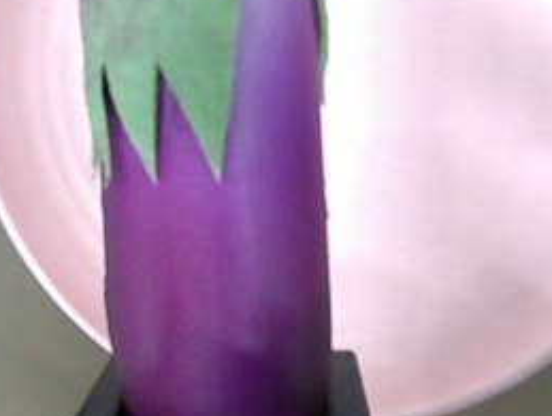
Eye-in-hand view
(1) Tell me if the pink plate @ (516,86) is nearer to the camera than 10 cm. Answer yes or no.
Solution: No.
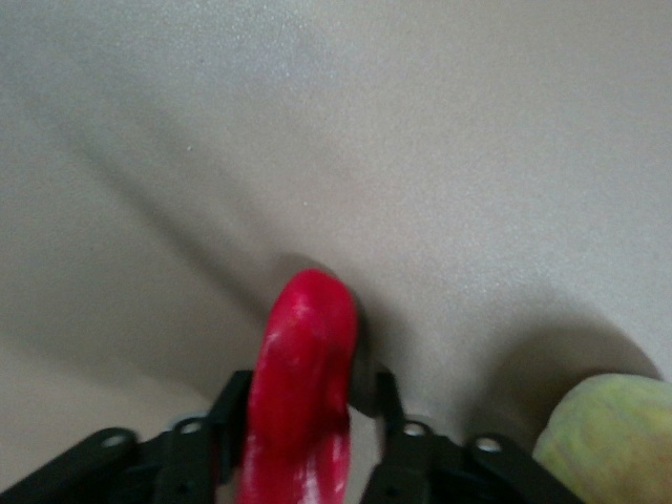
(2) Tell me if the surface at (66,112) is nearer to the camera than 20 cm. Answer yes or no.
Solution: Yes.
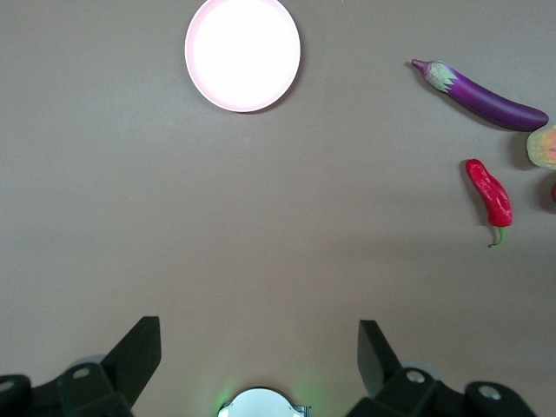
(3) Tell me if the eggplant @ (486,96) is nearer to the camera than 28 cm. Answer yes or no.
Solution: No.
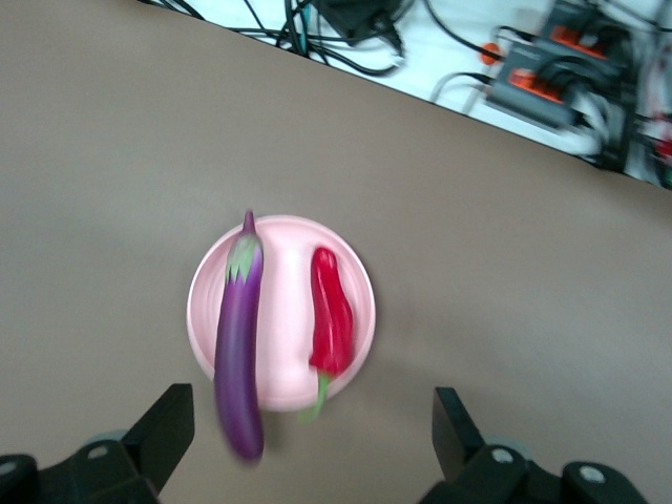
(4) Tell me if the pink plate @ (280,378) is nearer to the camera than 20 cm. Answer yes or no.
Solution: No.
